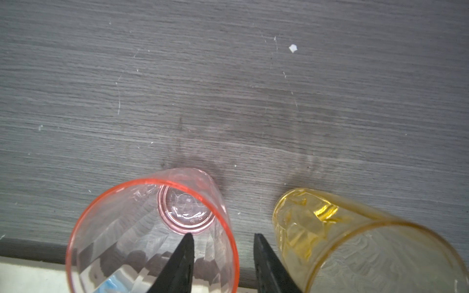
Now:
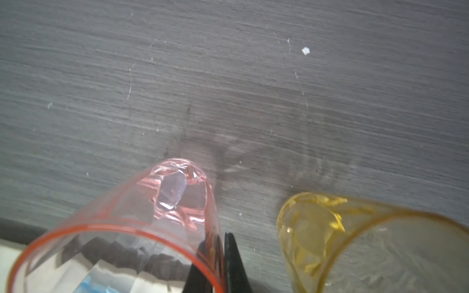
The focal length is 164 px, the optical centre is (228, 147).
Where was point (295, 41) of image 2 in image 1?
[282, 39]
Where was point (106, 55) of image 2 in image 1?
[90, 70]
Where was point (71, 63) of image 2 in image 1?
[54, 81]
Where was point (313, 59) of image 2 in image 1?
[301, 57]
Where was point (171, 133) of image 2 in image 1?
[166, 144]
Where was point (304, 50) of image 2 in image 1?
[291, 47]
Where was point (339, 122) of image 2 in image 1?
[328, 119]
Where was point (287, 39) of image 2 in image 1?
[274, 37]
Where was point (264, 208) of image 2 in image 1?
[261, 206]
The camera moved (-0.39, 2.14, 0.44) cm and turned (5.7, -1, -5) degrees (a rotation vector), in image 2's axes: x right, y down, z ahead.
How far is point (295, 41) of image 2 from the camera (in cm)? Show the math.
Match in image 1: (282, 39)
Lens distortion: small, but non-square pixels can throw off triangulation
Estimated depth ≈ 16.5 cm
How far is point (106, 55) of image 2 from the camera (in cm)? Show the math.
Match in image 1: (90, 70)
Lens distortion: small, but non-square pixels can throw off triangulation
Estimated depth ≈ 16.6 cm
